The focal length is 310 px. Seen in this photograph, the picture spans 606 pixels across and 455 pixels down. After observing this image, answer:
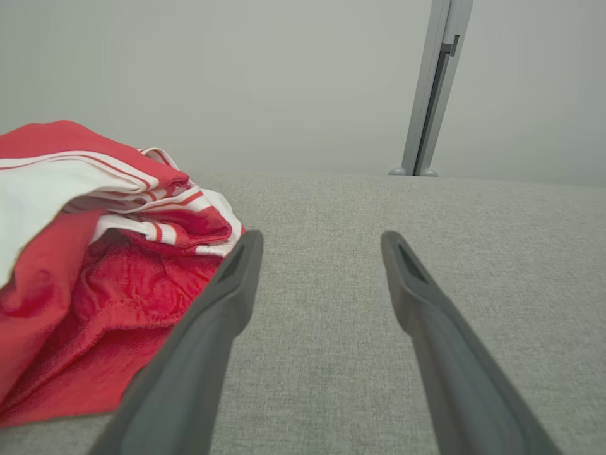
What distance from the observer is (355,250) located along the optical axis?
261 millimetres

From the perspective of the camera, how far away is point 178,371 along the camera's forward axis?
0.07 metres

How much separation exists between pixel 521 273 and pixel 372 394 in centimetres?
15.7

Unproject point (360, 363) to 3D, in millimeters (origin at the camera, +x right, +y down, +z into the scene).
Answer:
(34, 80, 181)

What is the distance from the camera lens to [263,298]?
0.732 ft

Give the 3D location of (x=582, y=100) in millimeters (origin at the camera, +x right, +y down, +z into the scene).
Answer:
(545, -247, 529)

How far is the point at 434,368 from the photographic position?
64 mm

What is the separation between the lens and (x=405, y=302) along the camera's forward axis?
3.12 inches

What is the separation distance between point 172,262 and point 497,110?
64.0 centimetres

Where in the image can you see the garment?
(55, 266)

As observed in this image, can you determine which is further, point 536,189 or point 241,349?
point 536,189

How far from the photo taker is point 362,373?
17.7 cm

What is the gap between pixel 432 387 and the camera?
65 mm

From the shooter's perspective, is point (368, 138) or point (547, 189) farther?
point (368, 138)

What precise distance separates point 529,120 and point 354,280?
0.59 metres

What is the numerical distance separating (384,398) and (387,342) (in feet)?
0.11

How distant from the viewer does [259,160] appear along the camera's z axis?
69.1cm

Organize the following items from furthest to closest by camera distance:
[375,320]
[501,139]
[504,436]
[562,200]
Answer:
[501,139]
[562,200]
[375,320]
[504,436]
